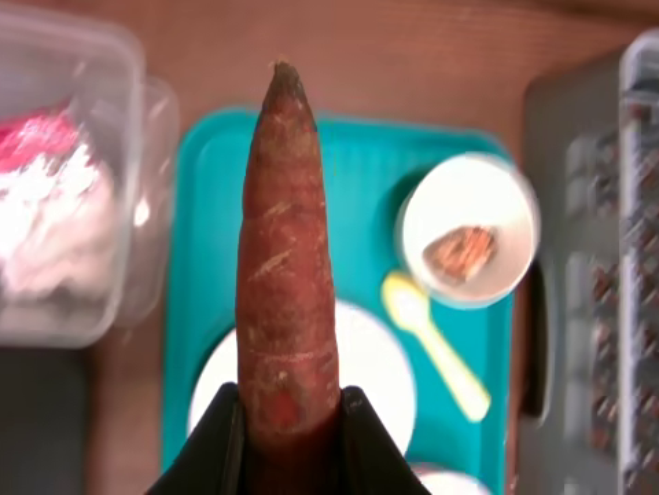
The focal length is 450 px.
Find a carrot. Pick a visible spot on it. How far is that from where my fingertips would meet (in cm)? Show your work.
Where the fingertips would meet: at (286, 407), depth ≈ 9.5 cm
Carrot: at (284, 301), depth ≈ 8.2 cm
Forward = object depth - fingertip depth = 8.2 - 9.5 = -1.3 cm
Right of the fingertips ≈ 0.0 cm
Down from the fingertips ≈ -2.4 cm
Total distance = sqrt(forward^2 + right^2 + down^2) = sqrt((-1.3)^2 + 0.0^2 + (-2.4)^2) = 2.7 cm
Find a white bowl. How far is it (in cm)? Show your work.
Pixel: (474, 191)
Opposite edges: (419, 282), (523, 178)
Span in pixels = sqrt((523 - 419)^2 + (282 - 178)^2) = 147 px
True span ≈ 12.2 cm
Distance from the camera = focal length * true span / span in pixels = 450 * 12.2 / 147 = 37.3 cm
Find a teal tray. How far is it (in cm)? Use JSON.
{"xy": [379, 153], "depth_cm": 39.9}
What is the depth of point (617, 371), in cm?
33.4
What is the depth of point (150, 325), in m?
0.36
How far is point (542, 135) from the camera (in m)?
0.41
